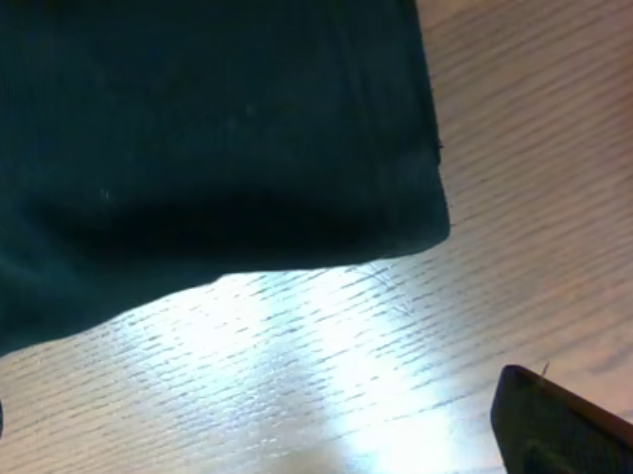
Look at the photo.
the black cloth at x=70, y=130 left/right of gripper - Left.
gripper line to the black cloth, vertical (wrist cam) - Up 0.034 meters.
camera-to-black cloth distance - 0.154 meters.
